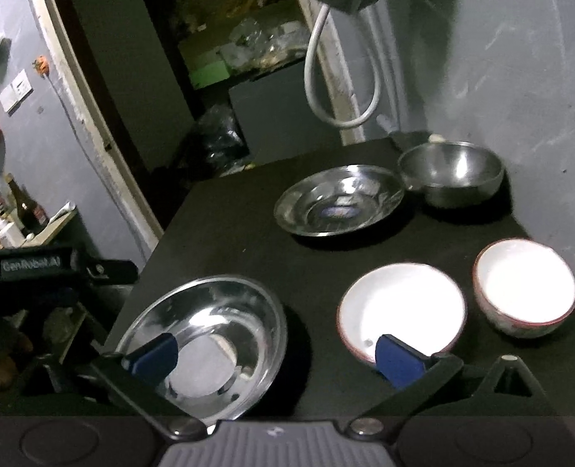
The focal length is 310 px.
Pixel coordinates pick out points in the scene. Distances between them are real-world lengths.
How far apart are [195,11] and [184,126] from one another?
31.56 inches

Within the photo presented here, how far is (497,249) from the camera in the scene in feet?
0.67

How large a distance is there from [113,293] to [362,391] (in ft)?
4.08

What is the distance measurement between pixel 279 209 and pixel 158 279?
181mm

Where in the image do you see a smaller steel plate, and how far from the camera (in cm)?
(339, 205), 39.1 cm

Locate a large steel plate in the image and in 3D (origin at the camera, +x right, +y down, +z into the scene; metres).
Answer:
[210, 339], at (-0.068, 0.093, 0.255)

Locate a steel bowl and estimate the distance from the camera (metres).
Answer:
(452, 176), 0.329 metres

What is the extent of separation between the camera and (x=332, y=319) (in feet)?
0.82

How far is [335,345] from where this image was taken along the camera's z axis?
0.23m

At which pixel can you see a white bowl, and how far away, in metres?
(525, 291), 0.168 metres

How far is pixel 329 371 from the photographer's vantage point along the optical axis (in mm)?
209

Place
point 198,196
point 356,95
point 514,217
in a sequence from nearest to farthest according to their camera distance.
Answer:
1. point 514,217
2. point 198,196
3. point 356,95

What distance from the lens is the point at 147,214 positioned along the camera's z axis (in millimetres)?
1001

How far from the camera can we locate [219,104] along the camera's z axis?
1831 millimetres

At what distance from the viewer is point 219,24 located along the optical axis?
5.322 feet

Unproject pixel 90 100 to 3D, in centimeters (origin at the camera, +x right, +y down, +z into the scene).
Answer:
(-61.5, -43.8, 77.4)

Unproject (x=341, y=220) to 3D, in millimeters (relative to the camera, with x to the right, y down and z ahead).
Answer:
(63, -15, 363)

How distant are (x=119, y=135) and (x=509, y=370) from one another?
110.9cm

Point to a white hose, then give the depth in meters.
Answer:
[310, 77], 0.603 meters

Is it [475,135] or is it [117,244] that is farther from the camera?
[117,244]

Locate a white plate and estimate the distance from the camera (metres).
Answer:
(400, 310), 0.202 metres

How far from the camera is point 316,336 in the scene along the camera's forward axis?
238mm
